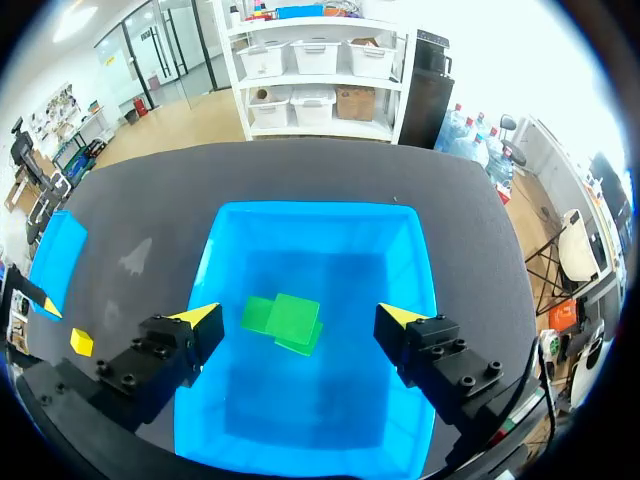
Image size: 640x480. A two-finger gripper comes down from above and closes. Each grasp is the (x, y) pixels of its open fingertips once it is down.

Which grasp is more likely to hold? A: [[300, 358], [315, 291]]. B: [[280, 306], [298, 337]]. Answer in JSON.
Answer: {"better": "A", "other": "too_narrow"}

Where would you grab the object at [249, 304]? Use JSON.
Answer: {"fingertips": [[273, 287], [307, 356]]}

